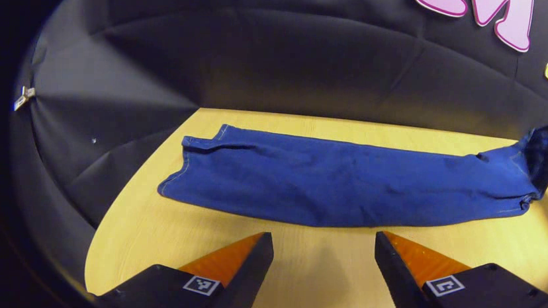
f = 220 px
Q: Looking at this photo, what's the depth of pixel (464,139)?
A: ~0.409 m
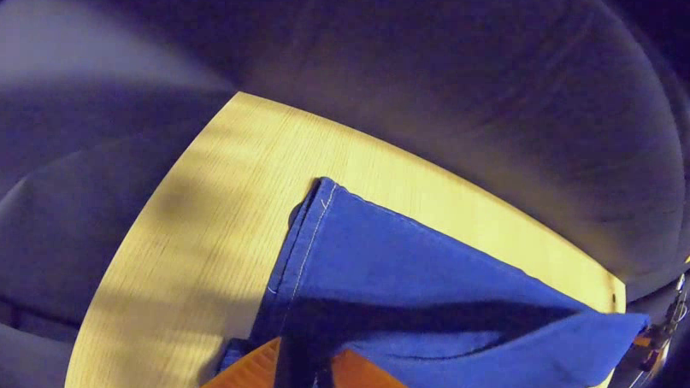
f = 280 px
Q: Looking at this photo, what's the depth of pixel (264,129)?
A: ~0.202 m
